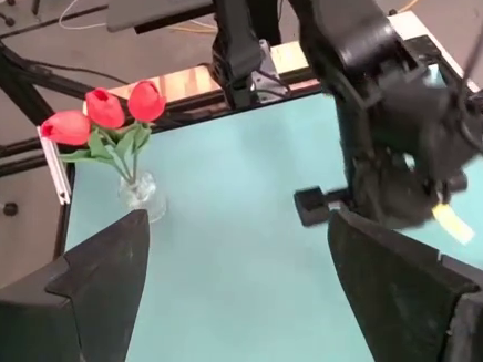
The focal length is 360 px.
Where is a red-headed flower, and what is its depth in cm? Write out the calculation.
Location: (67, 125)
Endpoints: (41, 128), (90, 128)
Apparent size = 90 - 41 = 49 px
Real size ~ 4.3 cm
Distance = focal length * real size / apparent size = 360 * 4.3 / 49 = 31.6 cm
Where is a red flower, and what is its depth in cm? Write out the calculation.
Location: (147, 102)
Endpoints: (134, 89), (158, 118)
Apparent size = sqrt((158 - 134)**2 + (118 - 89)**2) = 38 px
Real size ~ 3.5 cm
Distance = focal length * real size / apparent size = 360 * 3.5 / 38 = 33.2 cm
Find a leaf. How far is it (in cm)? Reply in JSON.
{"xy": [129, 136], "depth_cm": 39.6}
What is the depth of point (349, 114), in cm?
34.8
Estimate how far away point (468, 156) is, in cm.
30.2
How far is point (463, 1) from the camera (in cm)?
201.8
